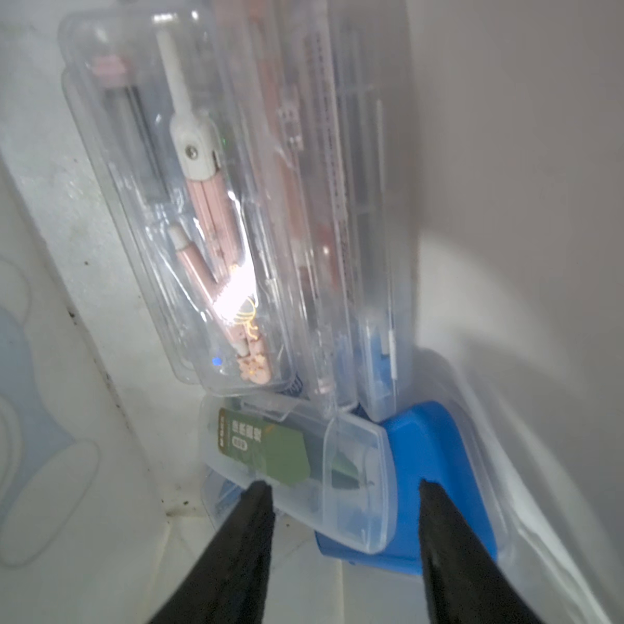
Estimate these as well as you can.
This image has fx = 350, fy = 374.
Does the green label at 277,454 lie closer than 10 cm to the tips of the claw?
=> yep
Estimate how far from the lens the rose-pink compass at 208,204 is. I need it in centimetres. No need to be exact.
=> about 12 cm
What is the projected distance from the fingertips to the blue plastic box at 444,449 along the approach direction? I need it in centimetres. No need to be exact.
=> about 2 cm
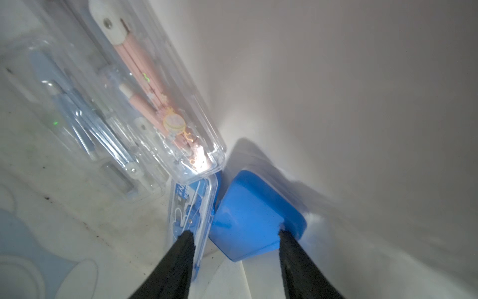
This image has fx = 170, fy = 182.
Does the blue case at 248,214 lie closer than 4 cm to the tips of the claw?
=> yep
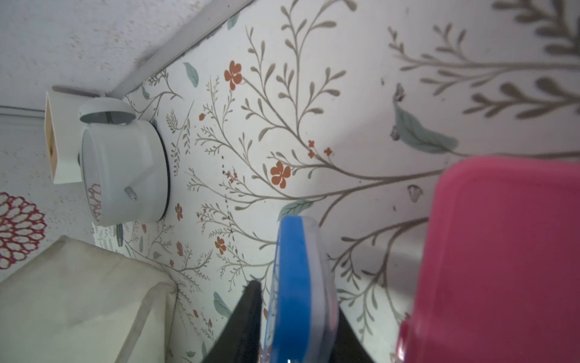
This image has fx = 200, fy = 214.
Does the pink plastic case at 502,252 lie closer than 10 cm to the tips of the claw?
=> yep
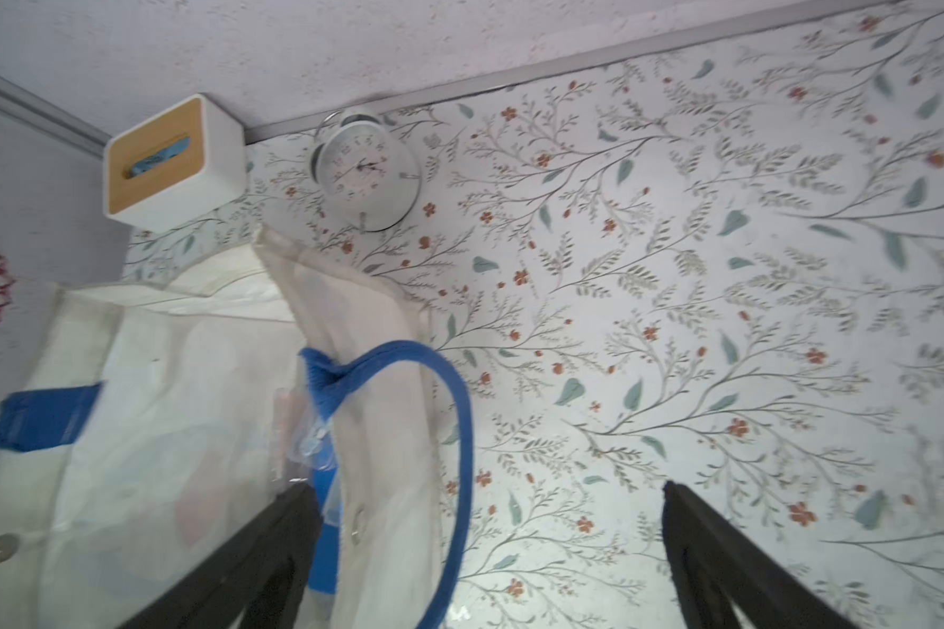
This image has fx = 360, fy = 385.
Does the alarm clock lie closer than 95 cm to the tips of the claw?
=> yep
